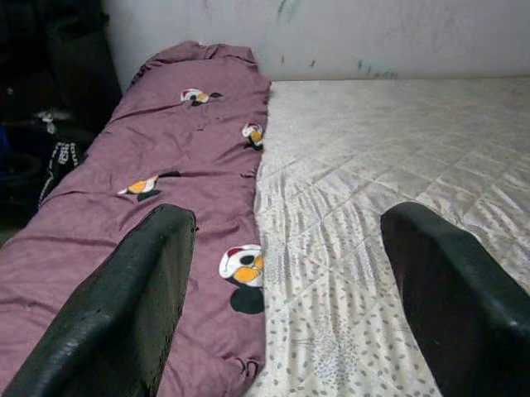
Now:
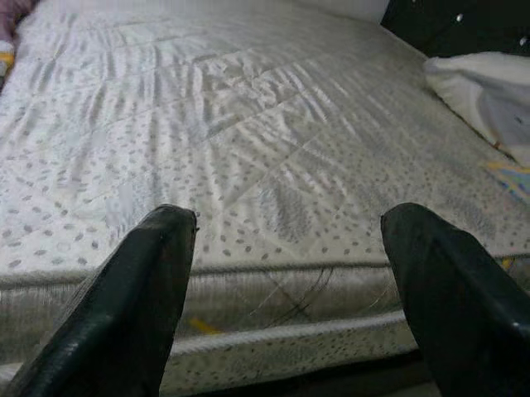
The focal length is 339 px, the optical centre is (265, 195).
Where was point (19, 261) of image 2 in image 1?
out of view
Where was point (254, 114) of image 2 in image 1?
hidden
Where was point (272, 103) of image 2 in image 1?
hidden
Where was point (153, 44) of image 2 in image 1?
[351, 199]
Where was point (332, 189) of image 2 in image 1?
out of view
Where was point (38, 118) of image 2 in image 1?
[295, 334]
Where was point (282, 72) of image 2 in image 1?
[485, 207]
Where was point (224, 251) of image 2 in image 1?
out of view
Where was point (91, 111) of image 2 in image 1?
[329, 315]
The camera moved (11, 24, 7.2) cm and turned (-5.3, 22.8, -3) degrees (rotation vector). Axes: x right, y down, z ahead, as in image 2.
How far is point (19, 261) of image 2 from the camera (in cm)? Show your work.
Same point in image 1: out of view, so can't triangulate
Depth by eye ≈ 26.5 cm
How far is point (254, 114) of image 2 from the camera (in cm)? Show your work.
Same point in image 1: hidden, so can't triangulate
Depth by eye ≈ 55.0 cm
